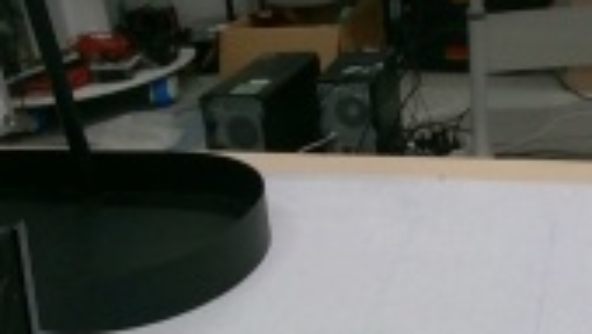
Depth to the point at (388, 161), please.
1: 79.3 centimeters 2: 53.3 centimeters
2
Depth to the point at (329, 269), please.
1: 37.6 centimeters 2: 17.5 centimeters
1
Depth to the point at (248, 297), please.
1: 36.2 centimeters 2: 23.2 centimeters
1
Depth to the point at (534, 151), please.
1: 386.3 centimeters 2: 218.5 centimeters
2
